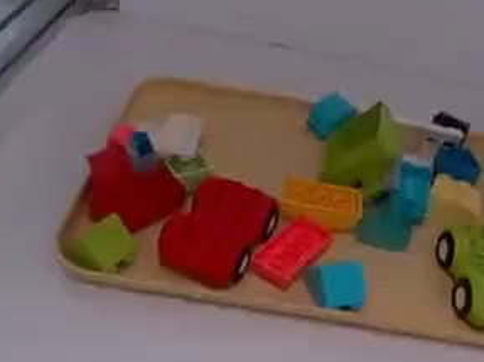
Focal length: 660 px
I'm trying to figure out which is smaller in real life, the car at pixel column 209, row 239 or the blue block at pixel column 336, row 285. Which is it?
blue block

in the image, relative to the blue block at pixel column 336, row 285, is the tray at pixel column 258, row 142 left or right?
left

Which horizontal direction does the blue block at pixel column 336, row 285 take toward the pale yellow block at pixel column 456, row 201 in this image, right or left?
right

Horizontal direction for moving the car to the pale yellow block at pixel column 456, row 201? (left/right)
right

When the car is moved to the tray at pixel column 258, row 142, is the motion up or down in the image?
up

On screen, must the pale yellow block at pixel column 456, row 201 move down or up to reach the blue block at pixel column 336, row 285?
down

